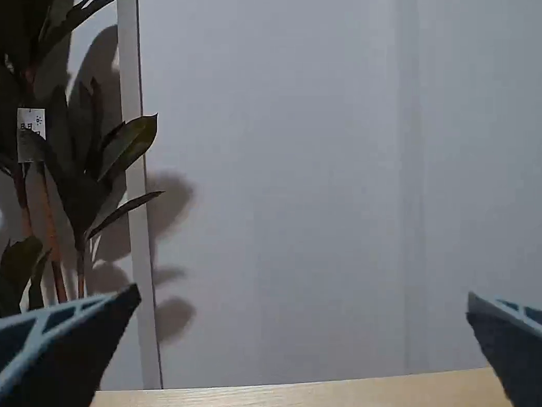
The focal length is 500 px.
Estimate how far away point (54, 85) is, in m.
1.258
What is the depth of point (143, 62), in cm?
149.3
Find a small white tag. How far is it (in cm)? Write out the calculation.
Position in the image: (27, 116)
Edge pixels: (31, 108), (31, 160)
Size in the image = 160 - 108 = 52 px
Physical size ~ 12.3 cm
Distance = focal length * physical size / size in the image = 500 * 12.3 / 52 = 118.3 cm
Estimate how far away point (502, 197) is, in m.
1.419
